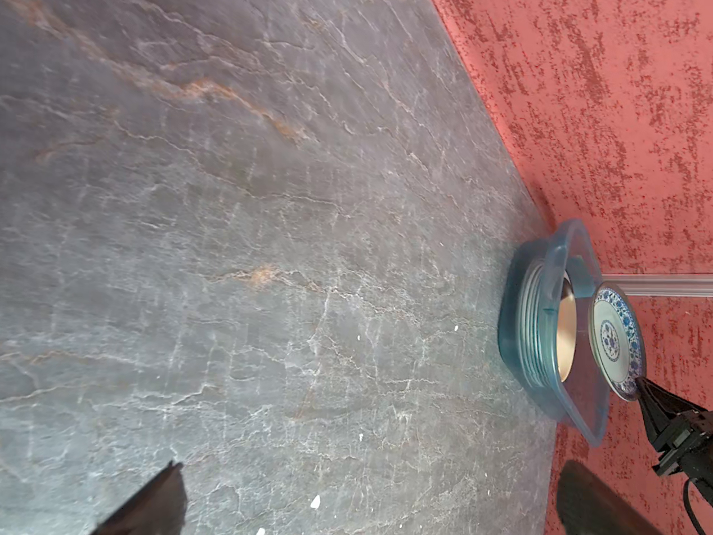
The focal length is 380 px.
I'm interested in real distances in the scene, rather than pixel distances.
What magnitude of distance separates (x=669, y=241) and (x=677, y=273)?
130mm

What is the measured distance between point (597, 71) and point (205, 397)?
53.4 centimetres

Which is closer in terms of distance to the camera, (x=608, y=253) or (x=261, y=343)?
(x=261, y=343)

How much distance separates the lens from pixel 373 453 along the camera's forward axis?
0.343 metres

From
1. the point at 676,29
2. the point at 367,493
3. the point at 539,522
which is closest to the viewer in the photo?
the point at 367,493

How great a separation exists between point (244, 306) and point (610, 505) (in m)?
0.218

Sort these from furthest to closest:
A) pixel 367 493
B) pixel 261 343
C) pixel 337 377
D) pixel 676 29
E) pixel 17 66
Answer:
pixel 676 29 → pixel 367 493 → pixel 337 377 → pixel 261 343 → pixel 17 66

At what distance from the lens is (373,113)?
1.145 feet

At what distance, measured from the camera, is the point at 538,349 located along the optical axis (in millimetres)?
519

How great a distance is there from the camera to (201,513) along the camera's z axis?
23.0 centimetres

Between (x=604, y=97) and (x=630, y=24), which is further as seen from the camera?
(x=604, y=97)

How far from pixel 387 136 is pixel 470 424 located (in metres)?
0.342

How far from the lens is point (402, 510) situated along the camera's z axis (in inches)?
14.63

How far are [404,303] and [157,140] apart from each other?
247 mm

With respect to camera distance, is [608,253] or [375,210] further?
[608,253]

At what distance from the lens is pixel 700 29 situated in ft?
1.235

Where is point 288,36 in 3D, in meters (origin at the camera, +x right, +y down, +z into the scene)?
(-0.049, -0.158, 0.281)

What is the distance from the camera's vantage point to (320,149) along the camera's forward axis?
11.88 inches

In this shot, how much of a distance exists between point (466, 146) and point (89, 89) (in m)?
0.398

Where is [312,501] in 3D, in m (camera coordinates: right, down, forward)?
(-0.033, 0.166, 0.290)

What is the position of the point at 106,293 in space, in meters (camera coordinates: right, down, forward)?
(-0.125, 0.012, 0.197)

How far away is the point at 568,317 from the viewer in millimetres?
631

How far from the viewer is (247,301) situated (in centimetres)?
25.3
